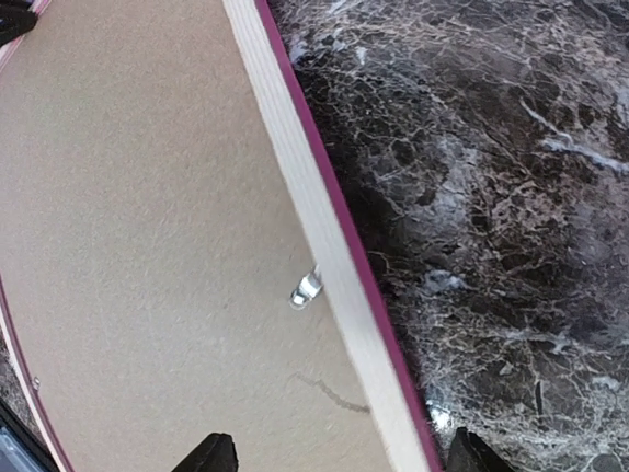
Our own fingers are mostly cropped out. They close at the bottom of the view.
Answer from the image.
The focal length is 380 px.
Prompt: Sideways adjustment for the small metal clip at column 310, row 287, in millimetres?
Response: Left 13 mm

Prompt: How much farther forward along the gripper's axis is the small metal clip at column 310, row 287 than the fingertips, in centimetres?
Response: 8 cm

